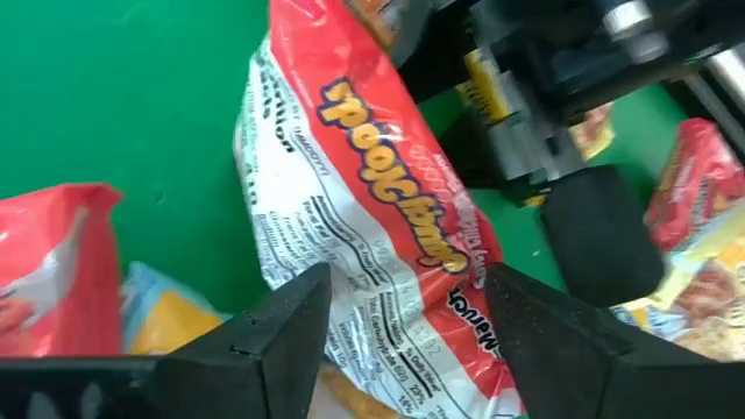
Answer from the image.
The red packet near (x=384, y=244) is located 13 mm from the end effector's fingertips.
